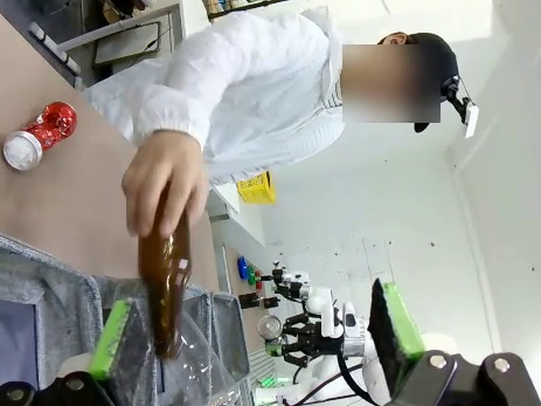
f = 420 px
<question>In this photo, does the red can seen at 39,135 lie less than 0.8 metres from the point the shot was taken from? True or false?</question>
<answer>true</answer>
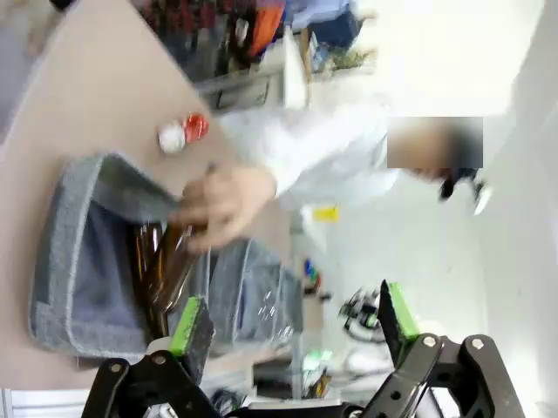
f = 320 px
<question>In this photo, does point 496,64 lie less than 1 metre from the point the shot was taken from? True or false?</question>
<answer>false</answer>
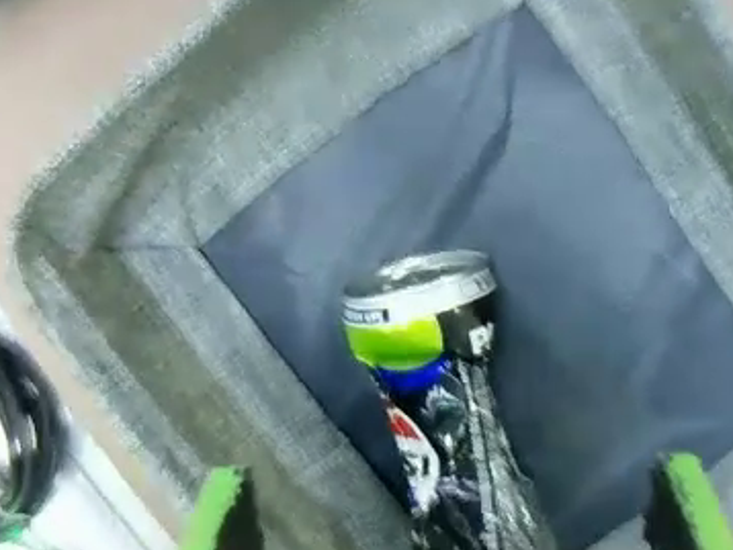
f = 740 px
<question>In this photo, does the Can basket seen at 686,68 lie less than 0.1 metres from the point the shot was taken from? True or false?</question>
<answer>false</answer>
